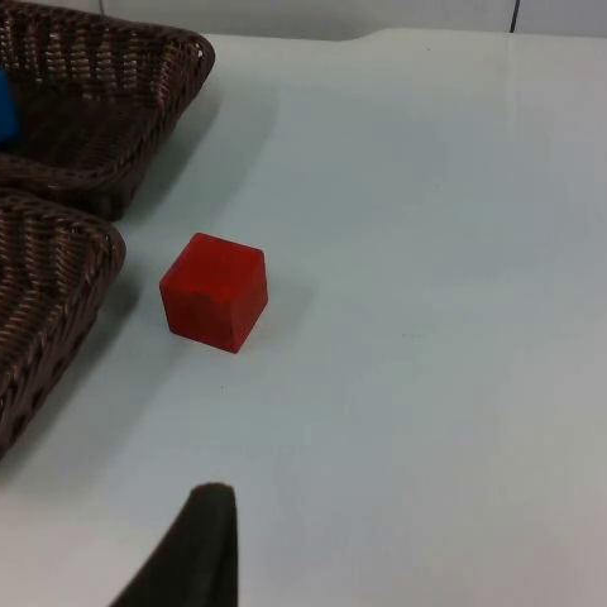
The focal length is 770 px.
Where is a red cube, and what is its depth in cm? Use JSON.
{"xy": [215, 291], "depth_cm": 45.8}
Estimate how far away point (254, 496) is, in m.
0.424
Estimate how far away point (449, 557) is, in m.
0.397
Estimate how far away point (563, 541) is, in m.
0.400
